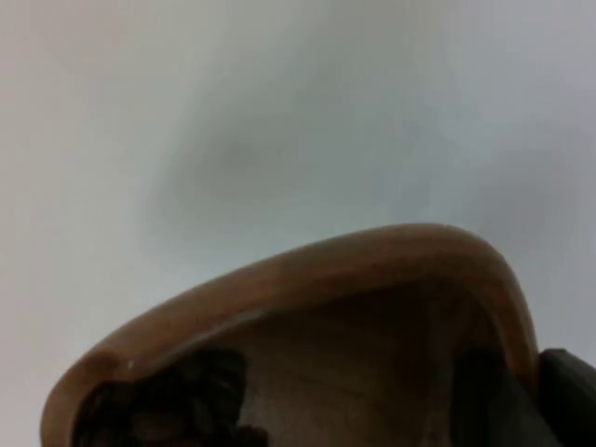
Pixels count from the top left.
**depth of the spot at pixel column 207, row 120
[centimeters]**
about 22.2cm

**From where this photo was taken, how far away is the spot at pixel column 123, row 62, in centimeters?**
about 21.8cm

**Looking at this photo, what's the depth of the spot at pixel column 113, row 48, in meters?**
about 0.218m

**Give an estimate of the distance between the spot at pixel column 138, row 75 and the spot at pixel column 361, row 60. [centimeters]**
about 8.7cm

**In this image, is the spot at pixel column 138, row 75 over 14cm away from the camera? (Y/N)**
Y

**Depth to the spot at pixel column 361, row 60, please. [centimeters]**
about 22.7cm

